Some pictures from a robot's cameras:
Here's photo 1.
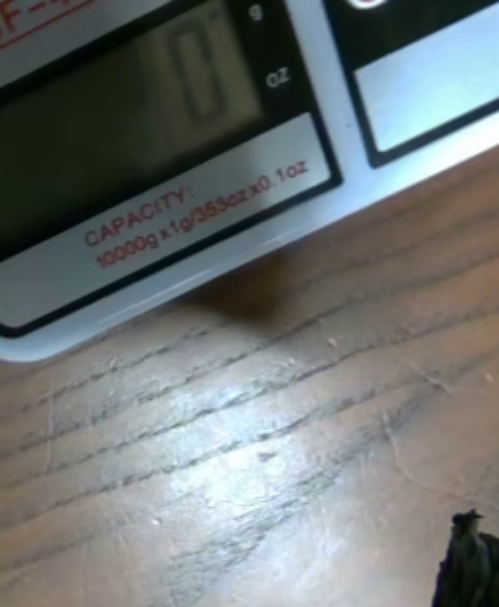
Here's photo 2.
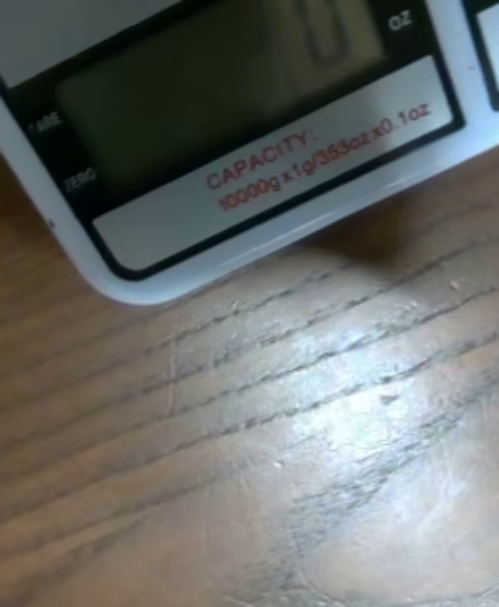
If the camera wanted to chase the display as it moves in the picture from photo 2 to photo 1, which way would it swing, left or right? Left.
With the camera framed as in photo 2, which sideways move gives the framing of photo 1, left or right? Right.
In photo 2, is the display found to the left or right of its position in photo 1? Right.
